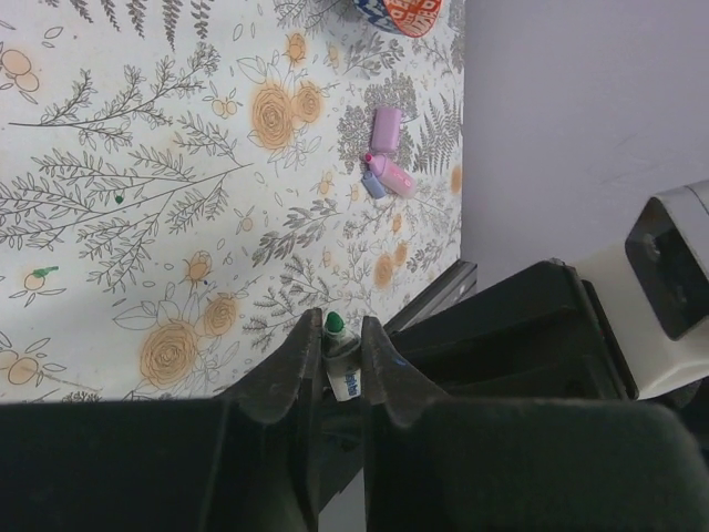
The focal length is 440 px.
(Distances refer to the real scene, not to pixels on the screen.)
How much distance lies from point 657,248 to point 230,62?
0.806 feet

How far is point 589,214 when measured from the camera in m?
0.59

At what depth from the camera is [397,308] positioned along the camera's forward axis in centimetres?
51.2

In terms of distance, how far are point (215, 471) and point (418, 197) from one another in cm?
50.0

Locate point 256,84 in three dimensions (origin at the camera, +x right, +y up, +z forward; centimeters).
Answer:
(-5.9, 12.2, 28.6)

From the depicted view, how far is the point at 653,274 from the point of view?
15.2 cm

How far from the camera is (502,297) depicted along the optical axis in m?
0.17

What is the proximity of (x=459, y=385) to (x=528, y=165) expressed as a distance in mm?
515

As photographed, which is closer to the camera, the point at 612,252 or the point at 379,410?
the point at 379,410

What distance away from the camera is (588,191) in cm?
58.2

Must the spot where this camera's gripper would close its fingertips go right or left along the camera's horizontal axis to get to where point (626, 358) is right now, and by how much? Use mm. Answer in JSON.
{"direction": "right", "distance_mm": 105}

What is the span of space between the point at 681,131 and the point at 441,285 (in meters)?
0.34

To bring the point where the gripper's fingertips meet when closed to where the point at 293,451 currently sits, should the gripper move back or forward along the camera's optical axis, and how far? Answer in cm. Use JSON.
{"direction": "back", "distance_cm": 8.9}

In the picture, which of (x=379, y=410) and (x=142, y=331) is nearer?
(x=379, y=410)

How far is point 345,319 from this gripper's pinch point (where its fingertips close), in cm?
27.5

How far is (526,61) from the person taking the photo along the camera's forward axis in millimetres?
565

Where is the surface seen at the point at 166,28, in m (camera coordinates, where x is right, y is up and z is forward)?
(-0.095, 0.129, 0.229)

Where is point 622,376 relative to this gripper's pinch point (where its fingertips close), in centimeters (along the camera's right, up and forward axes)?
(10.2, -2.1, 0.8)

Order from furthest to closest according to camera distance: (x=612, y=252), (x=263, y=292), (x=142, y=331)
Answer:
(x=263, y=292) → (x=142, y=331) → (x=612, y=252)

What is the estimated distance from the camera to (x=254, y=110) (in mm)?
288

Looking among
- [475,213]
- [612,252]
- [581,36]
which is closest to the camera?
[612,252]

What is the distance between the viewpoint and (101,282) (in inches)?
8.75

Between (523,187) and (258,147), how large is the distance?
459 millimetres

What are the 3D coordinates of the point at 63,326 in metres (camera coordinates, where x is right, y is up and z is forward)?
(-0.138, -0.028, 0.210)

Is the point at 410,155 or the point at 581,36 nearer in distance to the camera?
the point at 410,155

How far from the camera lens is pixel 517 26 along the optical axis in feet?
1.83

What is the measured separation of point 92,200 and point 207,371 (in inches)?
5.22
